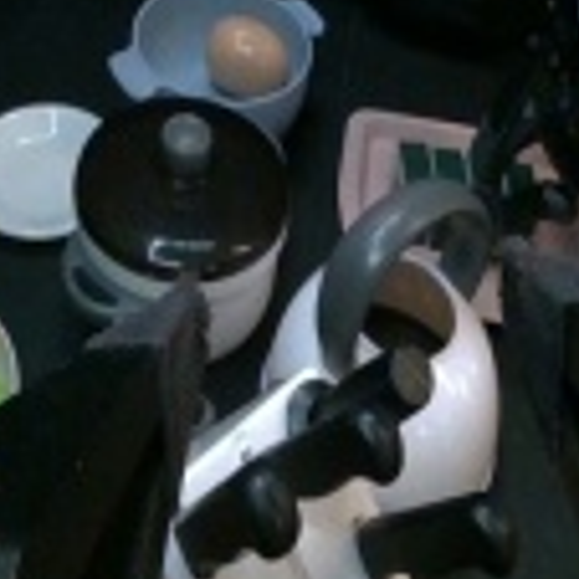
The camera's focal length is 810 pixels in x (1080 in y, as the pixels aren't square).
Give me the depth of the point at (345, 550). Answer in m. 0.236
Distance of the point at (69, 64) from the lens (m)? 0.528
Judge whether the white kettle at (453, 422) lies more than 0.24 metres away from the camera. Yes
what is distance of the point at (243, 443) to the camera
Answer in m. 0.231
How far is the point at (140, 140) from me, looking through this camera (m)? 0.390
